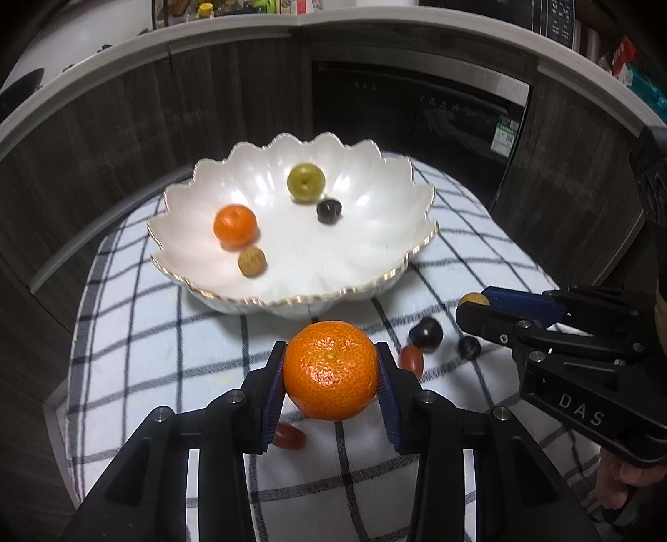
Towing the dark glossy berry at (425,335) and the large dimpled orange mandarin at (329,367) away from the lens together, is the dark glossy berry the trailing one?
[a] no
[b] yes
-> a
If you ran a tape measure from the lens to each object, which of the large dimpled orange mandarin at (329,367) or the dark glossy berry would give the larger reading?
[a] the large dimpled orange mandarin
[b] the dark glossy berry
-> b
